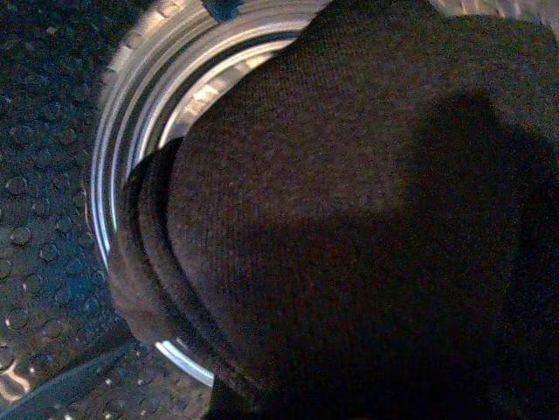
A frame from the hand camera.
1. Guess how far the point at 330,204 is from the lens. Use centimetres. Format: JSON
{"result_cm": 6.1}
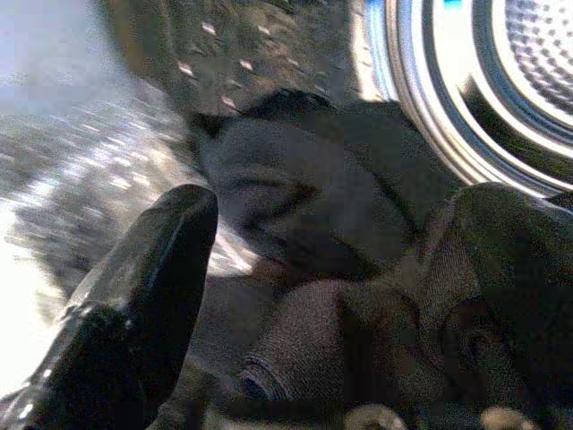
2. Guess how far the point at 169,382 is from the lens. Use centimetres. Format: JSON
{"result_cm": 6.8}
